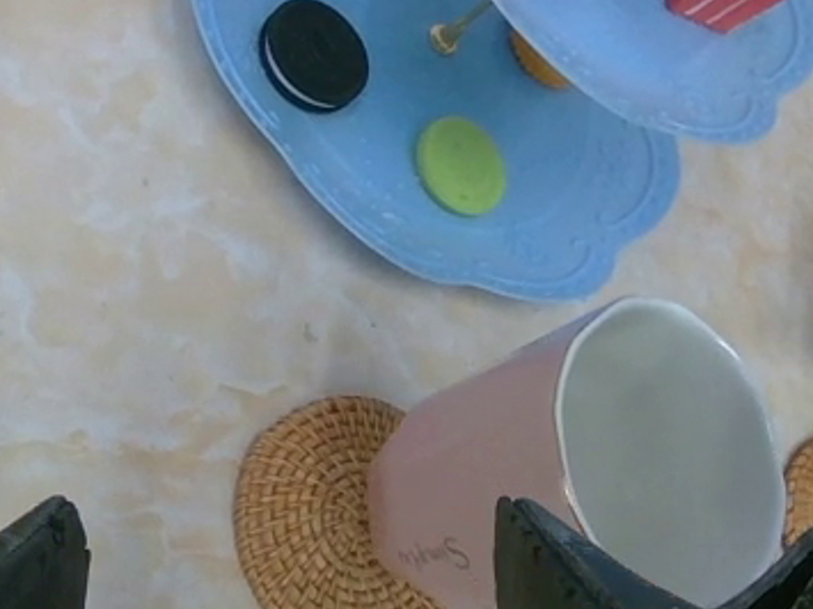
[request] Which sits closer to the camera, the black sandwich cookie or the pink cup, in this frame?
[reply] the pink cup
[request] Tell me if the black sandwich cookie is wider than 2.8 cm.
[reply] yes
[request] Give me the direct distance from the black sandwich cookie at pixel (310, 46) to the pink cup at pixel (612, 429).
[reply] They're about 19.8 cm apart.
